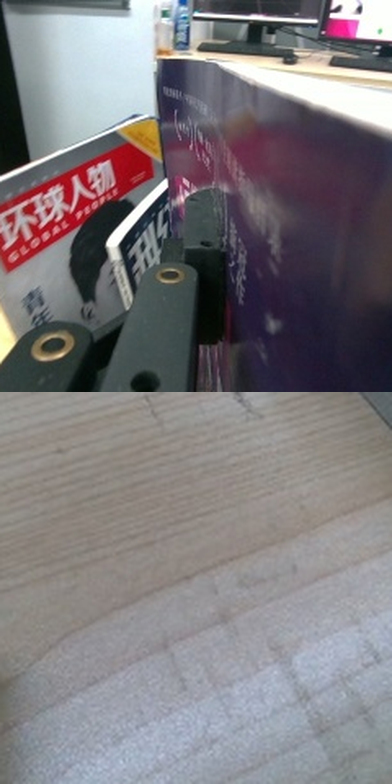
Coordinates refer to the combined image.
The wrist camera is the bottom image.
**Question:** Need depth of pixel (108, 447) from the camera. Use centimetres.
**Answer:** It's about 12.6 cm away.

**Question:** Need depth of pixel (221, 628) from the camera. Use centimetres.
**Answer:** It's about 10.6 cm away.

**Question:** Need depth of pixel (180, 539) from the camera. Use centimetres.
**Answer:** It's about 11.5 cm away.

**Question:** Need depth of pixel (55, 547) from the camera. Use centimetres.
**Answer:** It's about 11.4 cm away.

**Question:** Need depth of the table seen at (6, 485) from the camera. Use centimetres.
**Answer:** It's about 12.0 cm away.

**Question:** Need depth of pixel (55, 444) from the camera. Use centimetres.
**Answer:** It's about 12.6 cm away.

